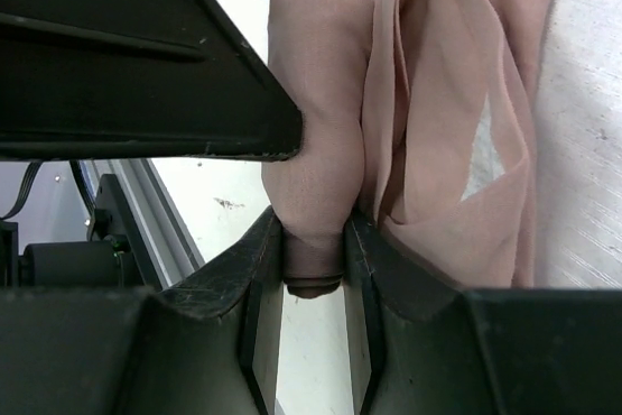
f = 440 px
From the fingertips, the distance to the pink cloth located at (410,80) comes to 5.5 centimeters.
